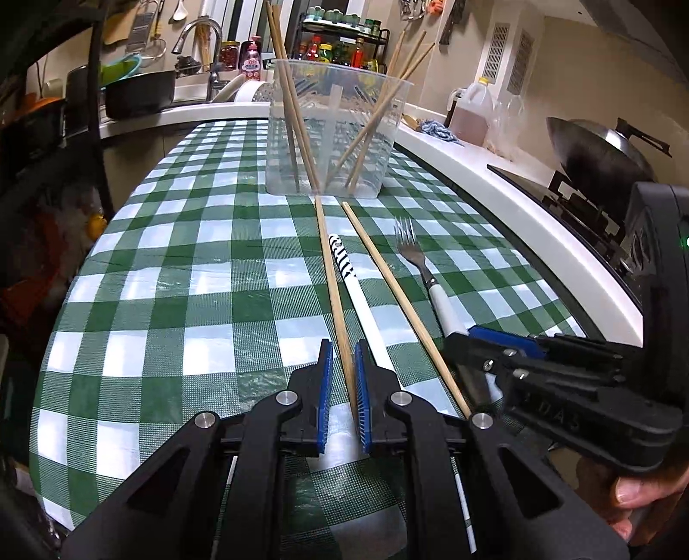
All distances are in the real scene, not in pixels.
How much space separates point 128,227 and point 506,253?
42.4 centimetres

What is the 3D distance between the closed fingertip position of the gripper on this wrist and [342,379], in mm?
20

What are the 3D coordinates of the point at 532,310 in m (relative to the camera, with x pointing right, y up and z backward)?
(0.186, -0.030, -0.215)

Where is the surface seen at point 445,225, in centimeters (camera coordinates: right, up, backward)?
(12.2, 6.7, -30.3)

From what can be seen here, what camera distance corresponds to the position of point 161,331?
0.433 ft

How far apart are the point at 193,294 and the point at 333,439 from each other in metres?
0.127

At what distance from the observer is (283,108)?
0.220 m

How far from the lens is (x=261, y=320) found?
6.15 inches

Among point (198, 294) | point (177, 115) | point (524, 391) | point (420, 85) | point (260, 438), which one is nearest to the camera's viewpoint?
point (260, 438)

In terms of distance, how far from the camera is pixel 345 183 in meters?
0.298

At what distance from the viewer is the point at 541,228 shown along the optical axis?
0.259 meters

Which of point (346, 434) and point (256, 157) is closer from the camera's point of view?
point (346, 434)

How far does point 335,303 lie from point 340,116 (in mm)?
198

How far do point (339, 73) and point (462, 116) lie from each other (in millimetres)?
694

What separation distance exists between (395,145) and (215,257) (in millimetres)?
535

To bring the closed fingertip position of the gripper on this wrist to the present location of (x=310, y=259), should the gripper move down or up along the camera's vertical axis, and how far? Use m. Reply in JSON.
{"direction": "up", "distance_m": 0.051}

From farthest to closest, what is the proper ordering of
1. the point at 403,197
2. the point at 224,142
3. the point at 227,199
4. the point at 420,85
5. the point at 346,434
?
1. the point at 420,85
2. the point at 224,142
3. the point at 403,197
4. the point at 227,199
5. the point at 346,434

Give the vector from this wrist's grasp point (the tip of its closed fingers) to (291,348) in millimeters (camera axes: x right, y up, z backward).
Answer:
(-31, -5, -16)

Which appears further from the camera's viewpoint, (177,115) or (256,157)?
(177,115)

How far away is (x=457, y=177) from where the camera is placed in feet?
1.296

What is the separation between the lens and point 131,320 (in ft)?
0.425

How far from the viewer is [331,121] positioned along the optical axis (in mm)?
242

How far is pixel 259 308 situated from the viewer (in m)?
0.163

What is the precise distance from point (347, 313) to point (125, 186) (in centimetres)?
82.8

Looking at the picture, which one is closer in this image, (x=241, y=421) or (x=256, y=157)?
(x=241, y=421)

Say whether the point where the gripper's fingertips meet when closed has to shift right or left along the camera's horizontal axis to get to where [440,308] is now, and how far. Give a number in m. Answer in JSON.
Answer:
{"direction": "right", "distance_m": 0.069}

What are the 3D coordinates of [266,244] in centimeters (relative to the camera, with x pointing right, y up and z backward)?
(-6.5, 2.9, -21.1)
